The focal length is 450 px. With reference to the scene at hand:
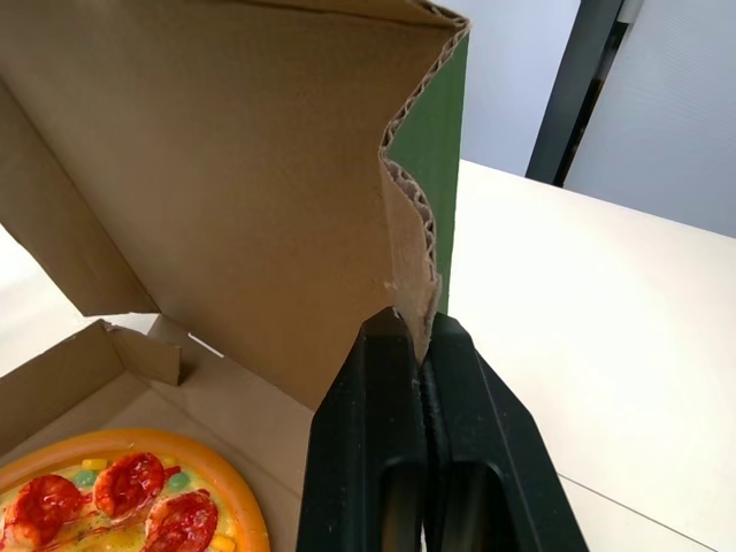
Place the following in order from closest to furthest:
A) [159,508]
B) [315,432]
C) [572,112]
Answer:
1. [315,432]
2. [159,508]
3. [572,112]

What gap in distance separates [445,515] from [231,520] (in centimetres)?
18.3

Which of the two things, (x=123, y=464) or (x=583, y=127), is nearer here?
(x=123, y=464)

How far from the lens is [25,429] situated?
24.9 centimetres

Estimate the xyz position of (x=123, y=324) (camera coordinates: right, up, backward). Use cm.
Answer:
(-17.0, -3.3, -31.1)

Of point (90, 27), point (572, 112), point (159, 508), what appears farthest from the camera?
point (572, 112)

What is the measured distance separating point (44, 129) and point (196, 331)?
0.459ft

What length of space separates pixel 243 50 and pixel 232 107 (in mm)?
18

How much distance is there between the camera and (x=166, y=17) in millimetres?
103

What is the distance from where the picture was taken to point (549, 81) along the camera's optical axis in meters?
0.751

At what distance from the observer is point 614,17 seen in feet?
2.156

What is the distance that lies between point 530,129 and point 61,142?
77.6 cm

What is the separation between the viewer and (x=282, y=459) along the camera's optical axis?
0.250m

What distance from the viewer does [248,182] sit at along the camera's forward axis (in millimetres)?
131

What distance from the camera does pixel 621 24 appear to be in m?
0.665

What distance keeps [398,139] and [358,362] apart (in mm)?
36

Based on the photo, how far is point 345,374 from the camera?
0.072 metres

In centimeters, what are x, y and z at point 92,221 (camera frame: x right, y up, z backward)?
(-15.1, 3.1, -24.3)

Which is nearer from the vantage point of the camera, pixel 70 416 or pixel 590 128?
pixel 70 416

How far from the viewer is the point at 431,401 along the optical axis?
2.55 inches

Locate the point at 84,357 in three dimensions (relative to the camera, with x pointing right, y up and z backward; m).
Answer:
(-0.167, -0.047, -0.262)

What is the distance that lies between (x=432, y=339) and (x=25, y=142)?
230 mm
